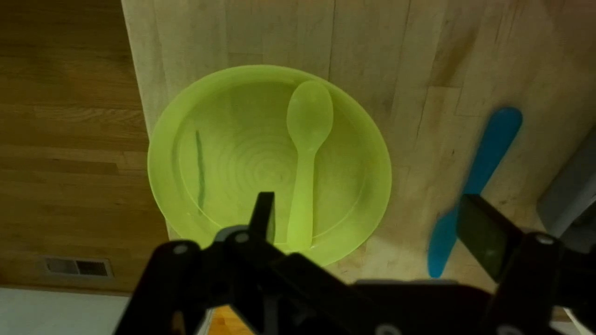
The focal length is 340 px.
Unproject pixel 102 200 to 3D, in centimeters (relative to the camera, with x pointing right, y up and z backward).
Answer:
(-82.7, -13.2, -143.0)

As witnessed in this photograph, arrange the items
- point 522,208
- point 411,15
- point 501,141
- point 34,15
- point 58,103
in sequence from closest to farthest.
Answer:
point 411,15, point 501,141, point 522,208, point 34,15, point 58,103

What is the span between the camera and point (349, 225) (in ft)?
0.958

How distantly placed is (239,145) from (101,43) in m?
1.101

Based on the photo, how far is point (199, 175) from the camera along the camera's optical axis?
11.02 inches

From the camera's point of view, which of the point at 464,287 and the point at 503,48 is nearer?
the point at 464,287

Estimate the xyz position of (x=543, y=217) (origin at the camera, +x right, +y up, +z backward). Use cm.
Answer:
(18.6, -3.8, -26.2)

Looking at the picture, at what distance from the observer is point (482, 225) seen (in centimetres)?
14.0

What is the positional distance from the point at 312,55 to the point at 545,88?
0.160 metres

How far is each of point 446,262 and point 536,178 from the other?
103 mm

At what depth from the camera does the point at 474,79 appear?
233mm

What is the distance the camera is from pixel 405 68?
0.231m

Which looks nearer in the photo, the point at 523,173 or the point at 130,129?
the point at 523,173

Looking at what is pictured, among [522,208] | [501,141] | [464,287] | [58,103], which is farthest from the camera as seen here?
[58,103]

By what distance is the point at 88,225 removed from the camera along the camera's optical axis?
1.506 meters

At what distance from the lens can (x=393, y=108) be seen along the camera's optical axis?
0.246 meters

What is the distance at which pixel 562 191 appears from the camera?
24.9 centimetres

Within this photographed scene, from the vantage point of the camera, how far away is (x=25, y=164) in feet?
4.479

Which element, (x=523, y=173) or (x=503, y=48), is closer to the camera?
(x=503, y=48)

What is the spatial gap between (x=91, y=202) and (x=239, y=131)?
1.456 metres

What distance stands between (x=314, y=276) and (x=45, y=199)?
5.708 ft

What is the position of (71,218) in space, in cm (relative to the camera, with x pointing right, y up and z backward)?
(-99.6, -21.9, -149.0)

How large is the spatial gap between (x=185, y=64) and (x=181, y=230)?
136mm
